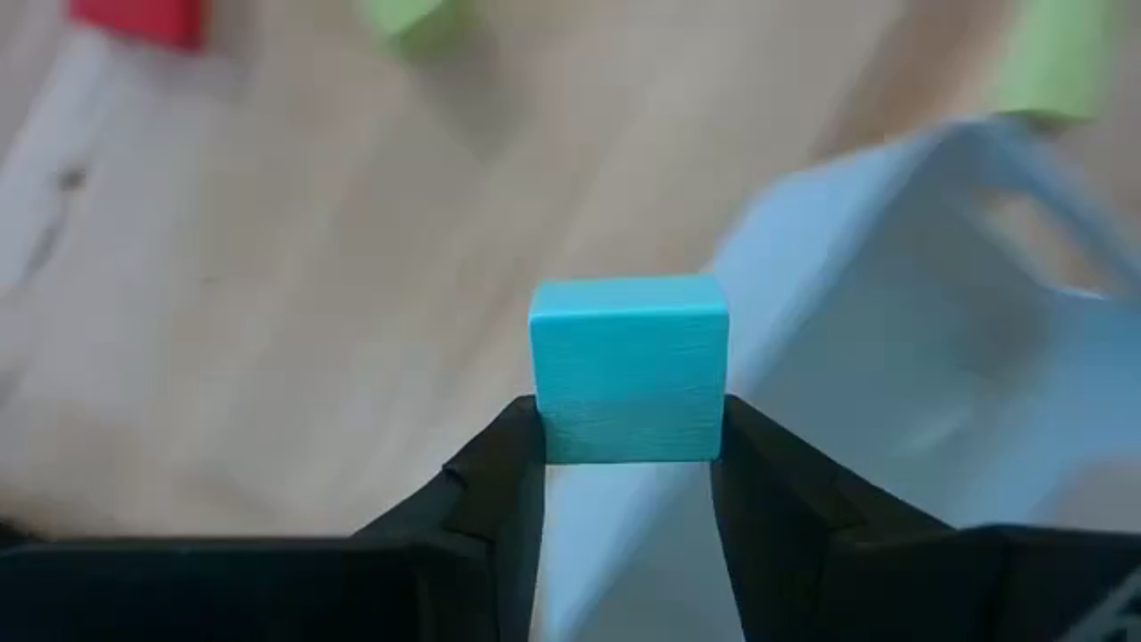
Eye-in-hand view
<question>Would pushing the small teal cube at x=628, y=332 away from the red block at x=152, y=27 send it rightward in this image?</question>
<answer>Yes</answer>
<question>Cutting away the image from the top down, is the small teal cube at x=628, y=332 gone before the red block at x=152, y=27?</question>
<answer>No</answer>
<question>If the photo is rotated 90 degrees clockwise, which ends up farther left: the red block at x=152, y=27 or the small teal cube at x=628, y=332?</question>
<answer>The small teal cube</answer>
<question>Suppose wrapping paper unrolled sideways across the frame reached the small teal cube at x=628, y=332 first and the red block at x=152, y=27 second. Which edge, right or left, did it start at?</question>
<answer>Right</answer>
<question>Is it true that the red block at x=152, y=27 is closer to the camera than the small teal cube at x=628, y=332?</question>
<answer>No</answer>
